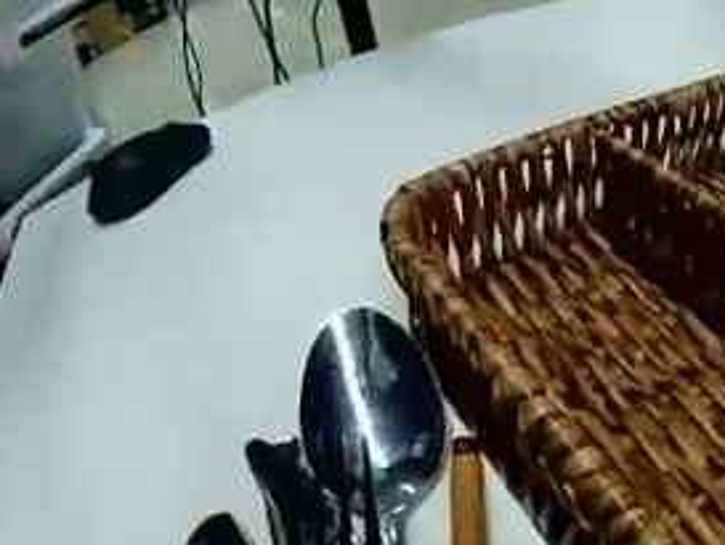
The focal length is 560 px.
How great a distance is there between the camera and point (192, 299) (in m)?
0.258

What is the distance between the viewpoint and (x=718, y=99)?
0.196 m

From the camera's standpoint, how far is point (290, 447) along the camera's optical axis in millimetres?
169

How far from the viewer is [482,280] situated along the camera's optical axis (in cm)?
20.0

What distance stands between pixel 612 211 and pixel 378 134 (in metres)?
0.180

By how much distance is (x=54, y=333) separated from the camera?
276mm

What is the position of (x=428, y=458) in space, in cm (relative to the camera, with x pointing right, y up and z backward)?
(1.8, -5.2, -15.2)

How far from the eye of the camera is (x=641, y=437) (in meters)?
0.137

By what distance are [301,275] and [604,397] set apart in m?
0.142

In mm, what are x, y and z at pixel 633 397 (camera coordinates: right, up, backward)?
(78, -36, -147)

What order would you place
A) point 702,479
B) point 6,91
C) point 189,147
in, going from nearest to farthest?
point 702,479, point 189,147, point 6,91

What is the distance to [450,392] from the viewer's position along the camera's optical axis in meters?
0.162

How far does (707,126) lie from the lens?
0.204m

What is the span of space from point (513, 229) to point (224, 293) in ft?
0.433

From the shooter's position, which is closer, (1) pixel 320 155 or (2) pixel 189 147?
(1) pixel 320 155

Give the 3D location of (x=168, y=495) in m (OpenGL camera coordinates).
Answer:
(-0.069, -0.074, -0.175)

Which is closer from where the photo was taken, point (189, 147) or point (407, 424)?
point (407, 424)

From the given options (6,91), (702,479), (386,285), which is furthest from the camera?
(6,91)

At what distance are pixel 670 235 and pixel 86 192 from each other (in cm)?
42.0

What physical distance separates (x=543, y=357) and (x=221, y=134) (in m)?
0.328

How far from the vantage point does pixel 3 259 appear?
0.631 metres

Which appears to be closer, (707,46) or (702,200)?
(702,200)

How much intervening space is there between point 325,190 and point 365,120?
0.084m
